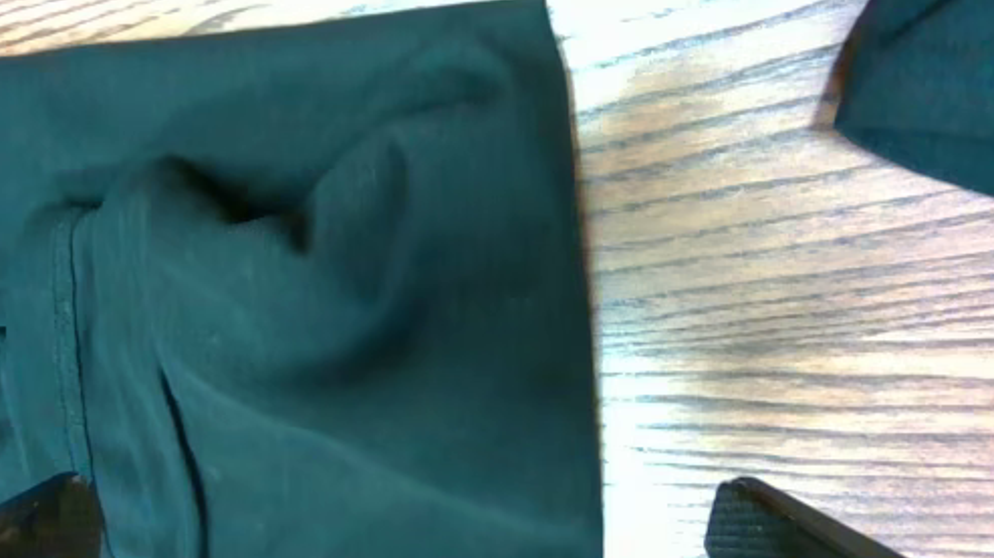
Distance, please: fingertips to the cloth at (178, 266). (Unit: cm)
Answer: 11.7 cm
